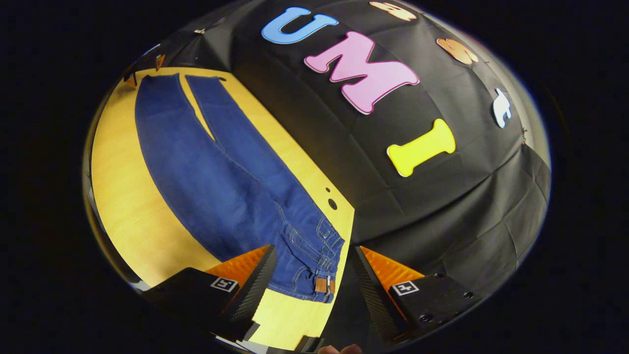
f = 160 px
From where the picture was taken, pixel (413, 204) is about 607 millimeters away.
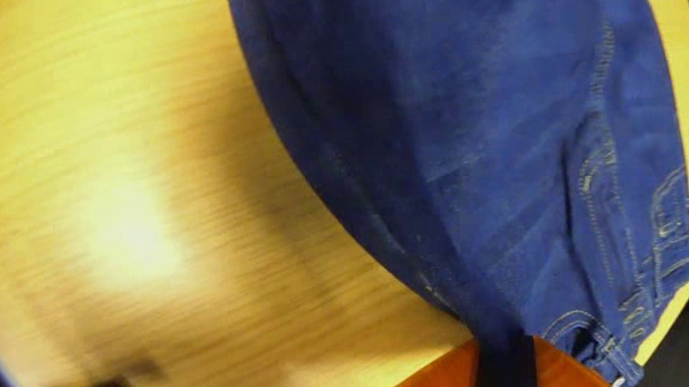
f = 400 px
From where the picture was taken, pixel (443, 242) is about 118 millimeters away.
